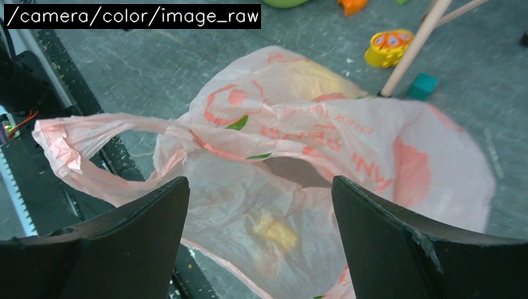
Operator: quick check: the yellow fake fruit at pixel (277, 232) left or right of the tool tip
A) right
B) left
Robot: A
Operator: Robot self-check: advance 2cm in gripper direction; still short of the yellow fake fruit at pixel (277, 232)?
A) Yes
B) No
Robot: A
